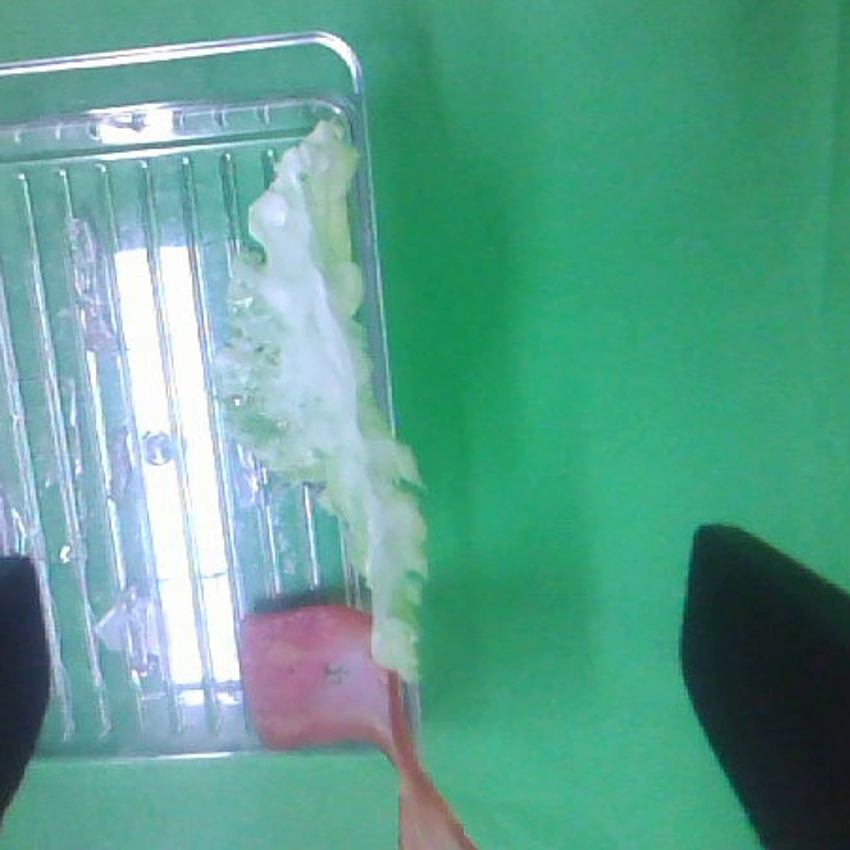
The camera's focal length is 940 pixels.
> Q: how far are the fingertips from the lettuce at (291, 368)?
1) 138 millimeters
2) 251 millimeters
1
